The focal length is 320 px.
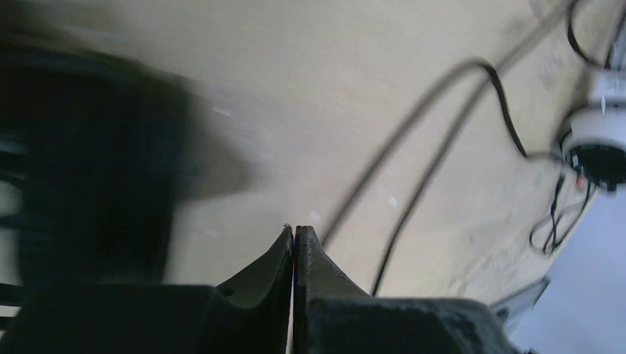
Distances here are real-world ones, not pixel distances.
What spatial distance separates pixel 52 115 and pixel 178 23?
0.053m

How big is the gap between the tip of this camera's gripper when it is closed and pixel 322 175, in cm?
5.0

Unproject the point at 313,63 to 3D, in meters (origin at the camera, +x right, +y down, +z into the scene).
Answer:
(-0.002, -0.056, 0.151)

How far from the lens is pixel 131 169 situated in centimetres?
12.9

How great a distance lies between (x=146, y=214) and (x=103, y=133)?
1.58 inches

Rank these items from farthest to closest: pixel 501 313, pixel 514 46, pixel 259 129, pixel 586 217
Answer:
pixel 586 217
pixel 501 313
pixel 514 46
pixel 259 129

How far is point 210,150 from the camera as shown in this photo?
5.65 inches

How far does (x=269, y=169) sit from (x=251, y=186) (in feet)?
0.042

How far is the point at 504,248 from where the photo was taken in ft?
1.462

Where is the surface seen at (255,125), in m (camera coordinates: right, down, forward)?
(-0.029, -0.026, 0.150)

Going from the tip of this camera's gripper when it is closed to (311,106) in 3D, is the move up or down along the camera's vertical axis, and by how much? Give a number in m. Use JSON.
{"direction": "up", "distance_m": 0.062}

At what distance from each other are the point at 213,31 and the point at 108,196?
7.9 centimetres

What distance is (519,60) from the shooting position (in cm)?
24.7

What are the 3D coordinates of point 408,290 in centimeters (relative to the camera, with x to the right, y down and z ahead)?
(9.5, 11.6, 33.2)

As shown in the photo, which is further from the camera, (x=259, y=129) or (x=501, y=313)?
(x=501, y=313)

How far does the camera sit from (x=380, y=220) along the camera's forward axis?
243 mm

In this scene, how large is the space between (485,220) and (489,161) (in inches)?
3.63

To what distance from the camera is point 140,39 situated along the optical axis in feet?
0.362

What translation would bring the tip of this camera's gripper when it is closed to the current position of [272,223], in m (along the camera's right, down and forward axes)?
(-0.018, 0.000, 0.036)

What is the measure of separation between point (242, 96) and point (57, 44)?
6.4cm

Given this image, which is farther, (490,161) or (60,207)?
(490,161)

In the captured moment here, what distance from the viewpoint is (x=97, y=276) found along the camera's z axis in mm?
140

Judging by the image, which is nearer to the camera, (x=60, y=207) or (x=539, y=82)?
(x=60, y=207)

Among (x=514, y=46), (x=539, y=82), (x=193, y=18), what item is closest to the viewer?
(x=193, y=18)

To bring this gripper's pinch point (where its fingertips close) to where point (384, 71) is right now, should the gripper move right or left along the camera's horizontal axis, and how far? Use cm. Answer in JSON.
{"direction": "right", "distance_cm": 4.5}

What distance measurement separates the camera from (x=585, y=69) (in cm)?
32.2

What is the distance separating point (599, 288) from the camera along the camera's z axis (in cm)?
64.9
